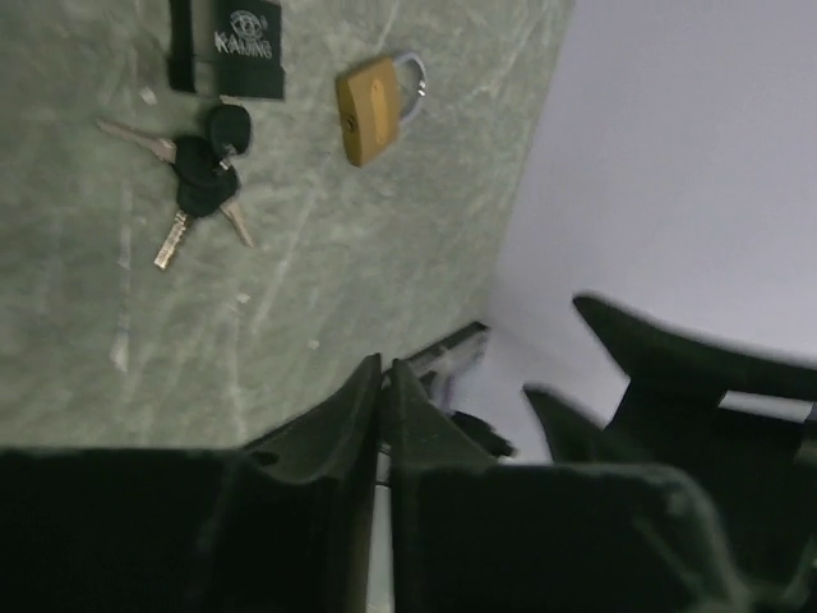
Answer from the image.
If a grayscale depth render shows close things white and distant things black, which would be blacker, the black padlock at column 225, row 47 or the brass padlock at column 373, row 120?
The brass padlock.
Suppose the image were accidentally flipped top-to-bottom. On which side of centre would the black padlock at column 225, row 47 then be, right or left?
Left.
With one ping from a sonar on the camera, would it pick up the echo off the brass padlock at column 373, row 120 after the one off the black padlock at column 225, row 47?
Yes.
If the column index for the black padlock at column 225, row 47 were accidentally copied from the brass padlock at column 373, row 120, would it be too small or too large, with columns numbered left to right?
Too large.
